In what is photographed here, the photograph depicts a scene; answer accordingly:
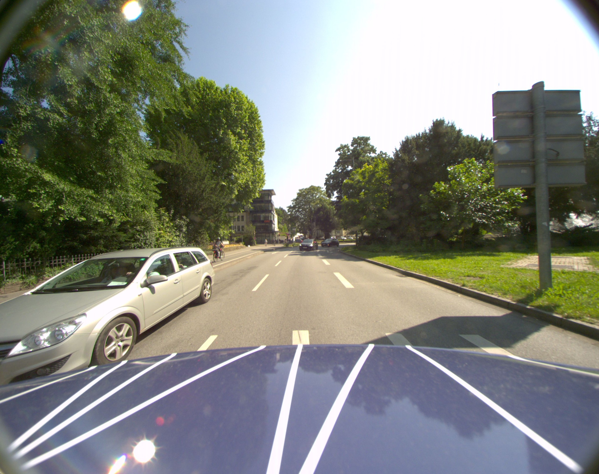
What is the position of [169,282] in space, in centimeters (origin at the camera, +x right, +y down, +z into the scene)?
(-253, 83, 407)

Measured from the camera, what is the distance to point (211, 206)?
1828 cm

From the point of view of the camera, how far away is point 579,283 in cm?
558

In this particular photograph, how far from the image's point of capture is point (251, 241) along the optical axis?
57.1 metres

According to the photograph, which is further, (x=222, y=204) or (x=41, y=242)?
(x=222, y=204)

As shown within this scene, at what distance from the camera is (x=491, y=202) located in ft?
44.4

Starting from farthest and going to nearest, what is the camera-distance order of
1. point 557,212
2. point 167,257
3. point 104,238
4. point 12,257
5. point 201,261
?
point 557,212
point 104,238
point 12,257
point 201,261
point 167,257

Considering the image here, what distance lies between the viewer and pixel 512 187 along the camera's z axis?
4.99m

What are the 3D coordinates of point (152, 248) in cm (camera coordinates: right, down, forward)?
(-934, 60, 1325)

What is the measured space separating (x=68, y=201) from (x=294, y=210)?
7339cm

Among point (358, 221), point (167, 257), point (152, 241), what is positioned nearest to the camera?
point (167, 257)

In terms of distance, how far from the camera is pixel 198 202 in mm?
17833

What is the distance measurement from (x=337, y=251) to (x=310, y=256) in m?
7.83

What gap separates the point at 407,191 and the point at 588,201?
11.9 metres

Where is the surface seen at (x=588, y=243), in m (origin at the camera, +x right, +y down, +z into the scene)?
(19.89, 0.31, 14.54)

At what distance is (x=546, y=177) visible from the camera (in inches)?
190

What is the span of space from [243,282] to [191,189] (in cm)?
1620

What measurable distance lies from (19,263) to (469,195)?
2227cm

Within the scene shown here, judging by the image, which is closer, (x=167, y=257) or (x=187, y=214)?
(x=167, y=257)

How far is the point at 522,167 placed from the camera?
506 centimetres

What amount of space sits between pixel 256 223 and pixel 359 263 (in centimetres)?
5897

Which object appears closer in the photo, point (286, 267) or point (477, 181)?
point (286, 267)

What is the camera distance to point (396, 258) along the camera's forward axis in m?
13.2
